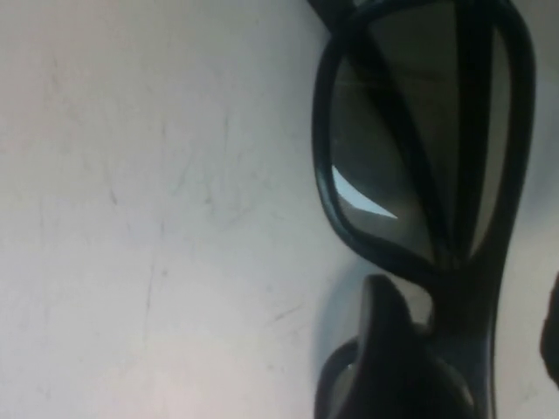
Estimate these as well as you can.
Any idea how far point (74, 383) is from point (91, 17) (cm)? Around 10.6cm
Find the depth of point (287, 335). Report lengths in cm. Around 16.3cm
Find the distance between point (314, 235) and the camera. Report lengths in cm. Around 15.4cm
